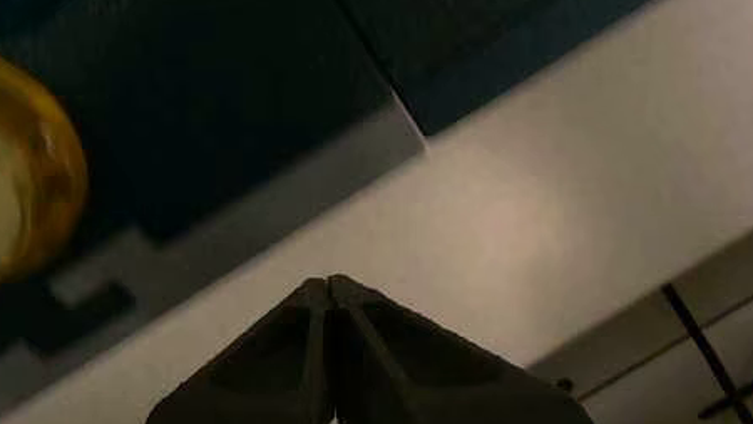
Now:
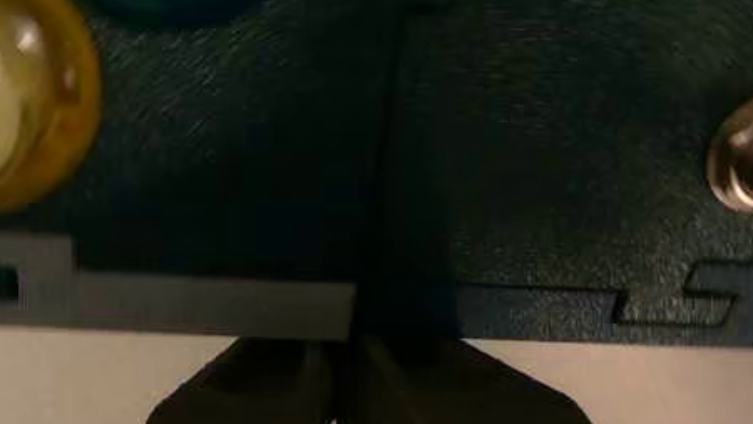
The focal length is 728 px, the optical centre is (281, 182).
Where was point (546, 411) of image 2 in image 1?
on the gripper
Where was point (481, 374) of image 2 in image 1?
on the gripper
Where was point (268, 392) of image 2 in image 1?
on the gripper
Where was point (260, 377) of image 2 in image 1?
on the gripper
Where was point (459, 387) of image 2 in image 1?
on the gripper
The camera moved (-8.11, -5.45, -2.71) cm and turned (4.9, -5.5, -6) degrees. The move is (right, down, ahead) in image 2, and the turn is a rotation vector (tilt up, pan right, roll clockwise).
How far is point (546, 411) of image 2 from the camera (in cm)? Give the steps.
In image 1: it moves with the camera, so can't triangulate
Depth ≈ 8.1 cm
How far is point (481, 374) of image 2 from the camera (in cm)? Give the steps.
In image 1: it moves with the camera, so can't triangulate
Depth ≈ 9.1 cm
